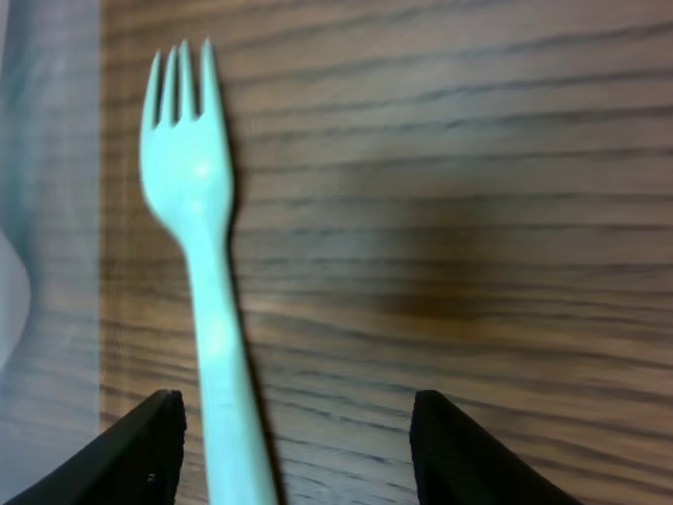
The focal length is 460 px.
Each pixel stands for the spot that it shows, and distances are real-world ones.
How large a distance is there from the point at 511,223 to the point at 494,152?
0.019 meters

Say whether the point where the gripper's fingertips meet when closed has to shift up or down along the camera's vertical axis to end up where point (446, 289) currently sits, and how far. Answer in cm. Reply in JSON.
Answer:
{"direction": "up", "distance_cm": 2.5}

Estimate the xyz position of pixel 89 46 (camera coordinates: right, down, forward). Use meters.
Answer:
(-0.075, -0.062, 0.130)

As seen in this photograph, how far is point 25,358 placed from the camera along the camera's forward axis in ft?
0.477

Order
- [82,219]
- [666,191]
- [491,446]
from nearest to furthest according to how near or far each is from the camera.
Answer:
[491,446]
[666,191]
[82,219]

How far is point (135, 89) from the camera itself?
12.9 centimetres

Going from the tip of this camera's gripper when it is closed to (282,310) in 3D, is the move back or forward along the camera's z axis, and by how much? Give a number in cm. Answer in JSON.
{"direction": "forward", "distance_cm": 3.7}

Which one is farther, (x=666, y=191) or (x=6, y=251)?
(x=6, y=251)

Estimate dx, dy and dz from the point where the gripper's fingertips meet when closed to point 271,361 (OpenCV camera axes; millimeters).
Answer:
(-10, -2, 39)

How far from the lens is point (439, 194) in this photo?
122 millimetres

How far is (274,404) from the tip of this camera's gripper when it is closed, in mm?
43

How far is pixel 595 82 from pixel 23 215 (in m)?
0.169

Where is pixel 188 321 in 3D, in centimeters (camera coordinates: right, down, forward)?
(-4.5, 2.1, 13.6)

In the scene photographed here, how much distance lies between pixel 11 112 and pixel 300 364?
4.81 inches

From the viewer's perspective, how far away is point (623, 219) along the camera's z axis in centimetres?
11.7

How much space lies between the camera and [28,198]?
5.45 inches

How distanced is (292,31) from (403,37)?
0.097ft

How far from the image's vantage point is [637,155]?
0.115 meters

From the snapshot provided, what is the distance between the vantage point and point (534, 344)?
0.404 feet

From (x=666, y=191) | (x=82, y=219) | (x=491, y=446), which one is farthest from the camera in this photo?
(x=82, y=219)

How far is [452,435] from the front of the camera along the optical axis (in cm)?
7.5

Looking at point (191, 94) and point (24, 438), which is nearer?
point (191, 94)

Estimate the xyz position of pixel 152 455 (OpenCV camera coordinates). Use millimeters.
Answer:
(-31, 34, 74)

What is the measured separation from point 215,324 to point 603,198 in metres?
0.106

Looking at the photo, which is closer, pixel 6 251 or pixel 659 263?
pixel 659 263

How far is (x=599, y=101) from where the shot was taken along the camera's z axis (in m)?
0.115

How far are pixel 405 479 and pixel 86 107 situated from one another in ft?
0.479
